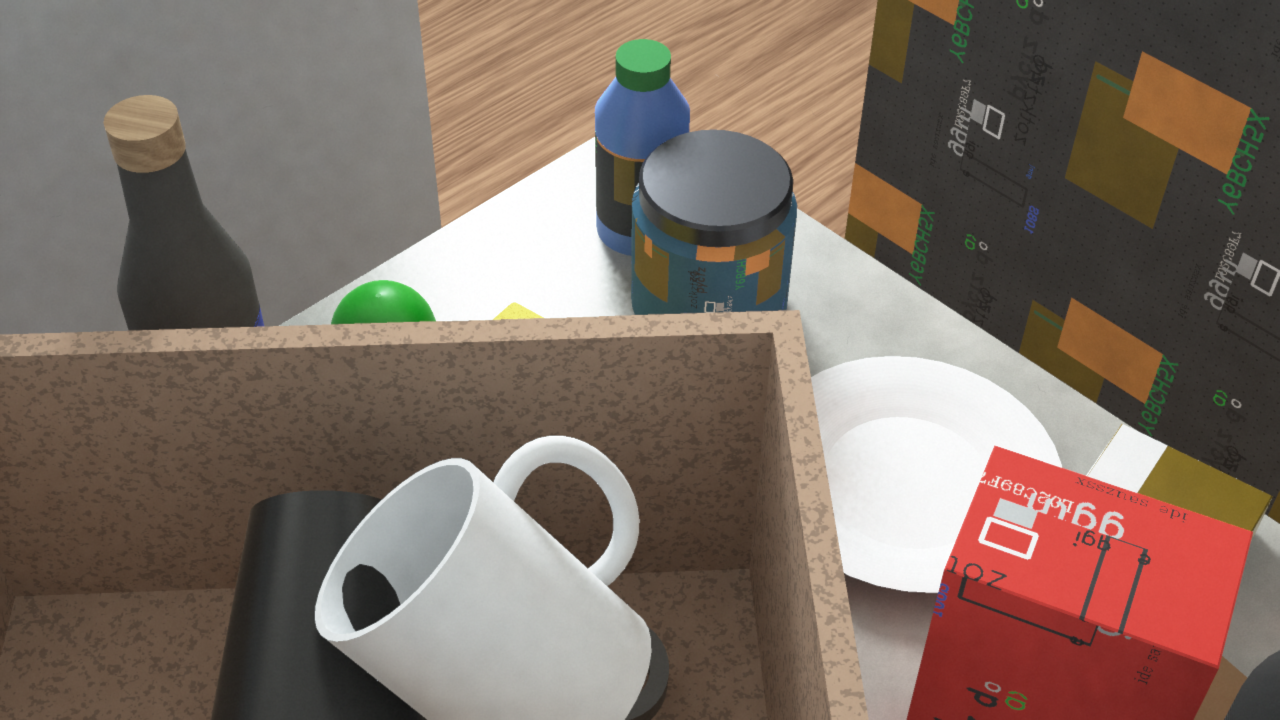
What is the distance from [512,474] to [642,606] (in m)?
0.201

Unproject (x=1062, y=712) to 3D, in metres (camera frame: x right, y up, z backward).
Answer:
(0.158, -0.132, -0.610)

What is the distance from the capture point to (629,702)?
602 mm

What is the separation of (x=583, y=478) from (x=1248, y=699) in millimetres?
334

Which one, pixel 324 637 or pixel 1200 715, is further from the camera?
pixel 1200 715

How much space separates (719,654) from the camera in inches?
30.19

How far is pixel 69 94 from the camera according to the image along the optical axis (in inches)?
41.02

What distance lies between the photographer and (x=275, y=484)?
0.734 m

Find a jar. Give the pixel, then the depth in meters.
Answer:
(712, 226), 0.832 meters

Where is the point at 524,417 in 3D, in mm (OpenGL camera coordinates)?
(-50, -25, -709)

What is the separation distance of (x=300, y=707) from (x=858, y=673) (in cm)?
20.1

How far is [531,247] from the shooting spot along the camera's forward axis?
961 mm

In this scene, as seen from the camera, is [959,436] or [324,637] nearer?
[324,637]

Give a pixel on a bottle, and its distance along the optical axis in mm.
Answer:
(632,132), 892 mm

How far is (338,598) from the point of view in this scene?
0.614m

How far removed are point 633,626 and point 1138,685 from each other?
18.4cm

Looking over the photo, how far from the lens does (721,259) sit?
84.3 centimetres

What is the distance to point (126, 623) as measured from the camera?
2.543 feet

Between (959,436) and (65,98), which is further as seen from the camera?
(65,98)
